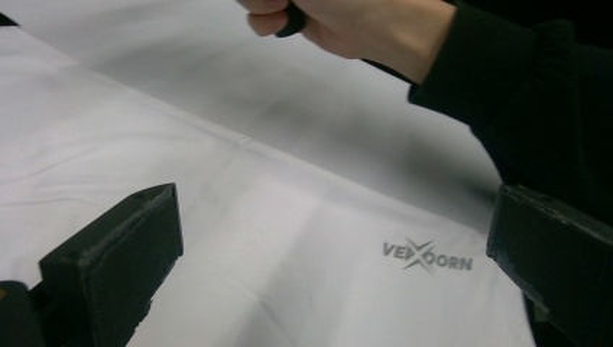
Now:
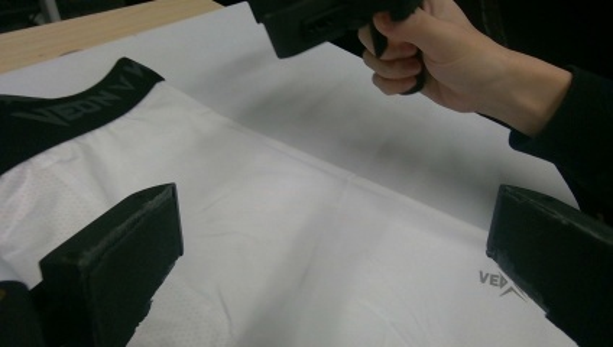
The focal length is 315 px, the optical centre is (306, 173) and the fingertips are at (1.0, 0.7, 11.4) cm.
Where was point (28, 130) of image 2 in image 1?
out of view
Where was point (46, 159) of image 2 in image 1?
out of view
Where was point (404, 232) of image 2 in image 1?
[299, 200]
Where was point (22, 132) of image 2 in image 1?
out of view
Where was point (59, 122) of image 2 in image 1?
out of view
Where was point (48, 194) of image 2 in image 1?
out of view
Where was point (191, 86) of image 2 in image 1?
[46, 31]
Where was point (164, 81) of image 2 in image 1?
[15, 27]
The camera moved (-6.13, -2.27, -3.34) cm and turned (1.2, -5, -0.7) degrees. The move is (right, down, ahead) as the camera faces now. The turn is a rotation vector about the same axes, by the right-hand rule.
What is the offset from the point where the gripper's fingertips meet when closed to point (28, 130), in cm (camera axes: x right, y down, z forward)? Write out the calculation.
Match in image 1: out of view, so can't triangulate
Estimated depth ≈ 17.6 cm
Right of the camera ≈ -15.7 cm
Down from the camera ≈ -2.4 cm
From the fingertips = (right, down, depth) - fingertips = (-15.7, -2.4, 17.6) - (1.0, 0.7, 11.4) = (-16.7, -3.1, 6.2) cm
If I closed now, would that point be between the fingertips? no
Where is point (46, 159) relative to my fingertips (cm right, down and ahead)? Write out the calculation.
Match in image 1: out of view, so can't triangulate
Estimated depth ≈ 17.4 cm
Right of the camera = (x - centre x) * depth / focal length = (46 - 306) * 17.4 / 315 = -14.4 cm
Down from the camera = (y - centre y) * depth / focal length = (159 - 173) * 17.4 / 315 = -0.8 cm
From the fingertips = (right, down, depth) - fingertips = (-14.4, -0.8, 17.4) - (1.0, 0.7, 11.4) = (-15.4, -1.5, 6.0) cm
If I closed now, would that point be between the fingertips? no
